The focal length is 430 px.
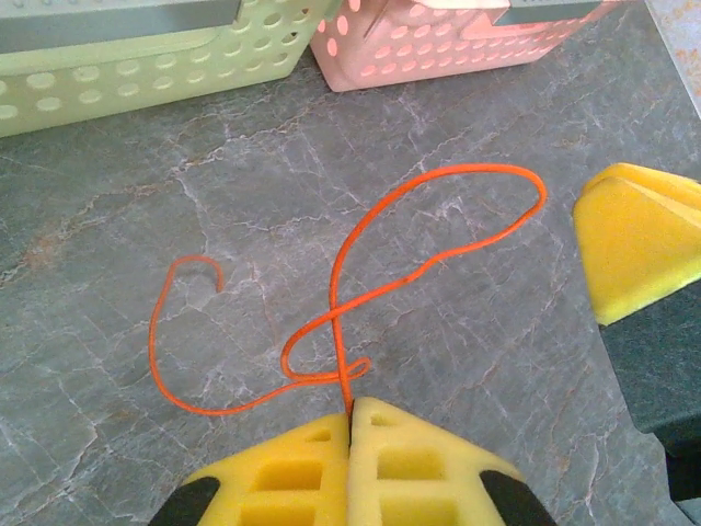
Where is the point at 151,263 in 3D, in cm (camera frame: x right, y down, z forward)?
(-8.3, 0.0, 18.5)

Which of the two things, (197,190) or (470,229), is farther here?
(470,229)

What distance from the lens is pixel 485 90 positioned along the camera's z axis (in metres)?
0.304

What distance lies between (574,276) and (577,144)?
11.2 centimetres

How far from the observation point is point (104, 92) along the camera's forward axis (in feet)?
0.565

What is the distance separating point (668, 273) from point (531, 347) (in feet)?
0.559

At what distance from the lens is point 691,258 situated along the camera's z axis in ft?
0.327

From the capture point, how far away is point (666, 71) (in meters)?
0.425

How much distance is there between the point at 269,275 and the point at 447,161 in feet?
0.455

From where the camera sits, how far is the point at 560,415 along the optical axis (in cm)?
25.9

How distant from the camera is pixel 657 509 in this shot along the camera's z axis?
27.3 centimetres

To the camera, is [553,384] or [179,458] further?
[553,384]

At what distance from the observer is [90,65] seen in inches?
5.95

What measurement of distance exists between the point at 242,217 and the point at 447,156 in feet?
0.457

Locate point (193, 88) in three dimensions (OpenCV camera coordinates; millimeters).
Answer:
(-71, -82, 200)

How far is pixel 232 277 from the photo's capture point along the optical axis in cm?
19.8

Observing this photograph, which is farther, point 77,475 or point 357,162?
point 357,162
